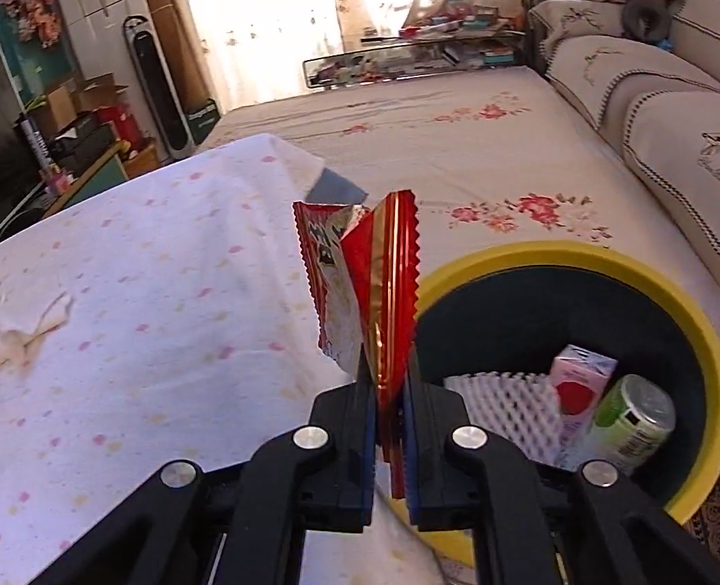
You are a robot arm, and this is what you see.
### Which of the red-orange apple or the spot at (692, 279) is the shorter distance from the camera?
This photo doesn't show any red-orange apple.

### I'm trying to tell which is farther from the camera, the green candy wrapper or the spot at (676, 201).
I don't see the green candy wrapper anywhere in the frame.

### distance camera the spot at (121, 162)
74.2 inches

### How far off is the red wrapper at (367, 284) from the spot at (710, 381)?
9.1 inches

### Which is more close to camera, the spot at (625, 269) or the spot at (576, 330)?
the spot at (625, 269)

